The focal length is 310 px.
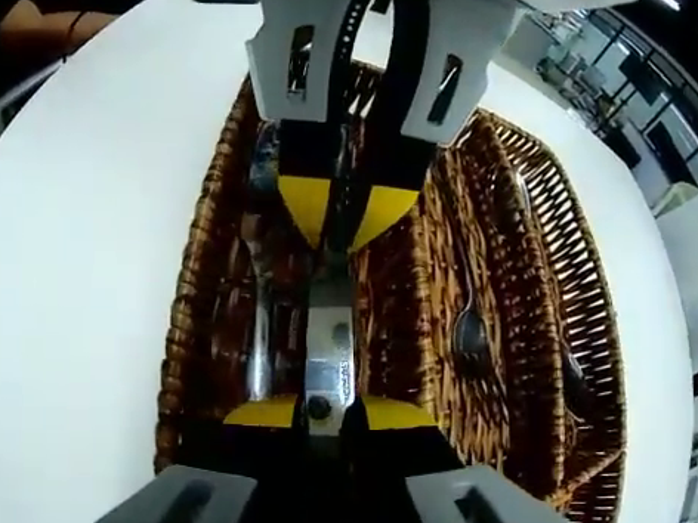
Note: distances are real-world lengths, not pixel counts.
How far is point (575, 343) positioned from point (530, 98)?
1.522 feet

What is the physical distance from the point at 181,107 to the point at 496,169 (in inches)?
8.83

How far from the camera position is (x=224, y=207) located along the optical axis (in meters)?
0.117

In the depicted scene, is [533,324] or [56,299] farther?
[533,324]

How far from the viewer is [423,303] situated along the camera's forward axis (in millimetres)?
115

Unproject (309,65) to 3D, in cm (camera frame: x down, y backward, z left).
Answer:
(-6.0, -8.2, 1.1)

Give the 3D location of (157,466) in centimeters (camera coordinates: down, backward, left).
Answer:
(5.7, -6.0, 5.1)

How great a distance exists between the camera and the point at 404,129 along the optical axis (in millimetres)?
104

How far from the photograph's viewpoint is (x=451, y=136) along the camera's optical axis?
0.353 feet

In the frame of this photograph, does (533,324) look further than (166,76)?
No

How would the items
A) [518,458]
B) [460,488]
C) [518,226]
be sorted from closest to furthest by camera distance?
[460,488] → [518,458] → [518,226]

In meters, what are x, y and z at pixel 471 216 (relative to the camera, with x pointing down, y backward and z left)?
(-0.032, -0.209, -0.086)

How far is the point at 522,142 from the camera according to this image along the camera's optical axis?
0.225 meters

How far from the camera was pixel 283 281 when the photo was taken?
14.4cm

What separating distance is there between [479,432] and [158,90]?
0.311 metres

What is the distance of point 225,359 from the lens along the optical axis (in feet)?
0.392

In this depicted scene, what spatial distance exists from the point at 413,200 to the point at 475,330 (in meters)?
0.089

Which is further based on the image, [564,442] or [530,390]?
[530,390]

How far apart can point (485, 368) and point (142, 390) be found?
0.571 feet

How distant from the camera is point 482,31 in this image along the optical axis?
0.252 feet

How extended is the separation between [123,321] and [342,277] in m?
0.104

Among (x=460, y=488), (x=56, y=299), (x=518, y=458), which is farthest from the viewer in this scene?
(x=518, y=458)

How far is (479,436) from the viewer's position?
13.8 centimetres
